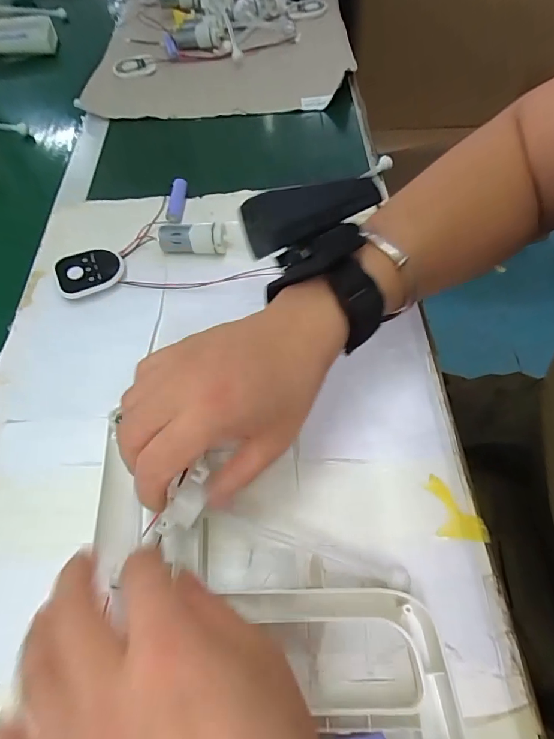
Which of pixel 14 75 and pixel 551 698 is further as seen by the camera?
pixel 14 75

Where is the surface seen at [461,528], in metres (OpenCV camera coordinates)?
(0.112, 0.096, 0.256)

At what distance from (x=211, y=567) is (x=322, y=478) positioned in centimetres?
8.8

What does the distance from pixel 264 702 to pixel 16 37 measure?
875mm

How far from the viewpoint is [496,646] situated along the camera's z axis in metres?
0.23

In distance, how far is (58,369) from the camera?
0.32m

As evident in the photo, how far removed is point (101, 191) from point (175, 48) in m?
0.22

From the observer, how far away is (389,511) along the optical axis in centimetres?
26.7

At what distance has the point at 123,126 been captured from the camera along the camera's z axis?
0.52m

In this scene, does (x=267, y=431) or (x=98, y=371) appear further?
(x=98, y=371)

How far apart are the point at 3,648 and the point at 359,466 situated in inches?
9.02

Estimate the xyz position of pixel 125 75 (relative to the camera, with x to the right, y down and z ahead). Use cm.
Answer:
(-20.2, -39.2, 56.4)

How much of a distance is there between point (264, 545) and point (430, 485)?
0.11 metres

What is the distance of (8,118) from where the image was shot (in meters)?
0.74

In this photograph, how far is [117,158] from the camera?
1.836 ft

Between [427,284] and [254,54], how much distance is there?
527mm

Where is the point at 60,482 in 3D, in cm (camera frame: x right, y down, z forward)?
(-14.3, 7.5, 28.1)

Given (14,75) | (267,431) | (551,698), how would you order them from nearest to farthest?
1. (267,431)
2. (551,698)
3. (14,75)

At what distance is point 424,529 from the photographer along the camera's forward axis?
25.8cm

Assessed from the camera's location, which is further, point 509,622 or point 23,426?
point 23,426

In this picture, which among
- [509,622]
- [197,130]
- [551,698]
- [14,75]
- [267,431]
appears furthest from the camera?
[14,75]

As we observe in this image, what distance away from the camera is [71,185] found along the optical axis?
585mm

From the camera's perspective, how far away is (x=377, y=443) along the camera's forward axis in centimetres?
29.1
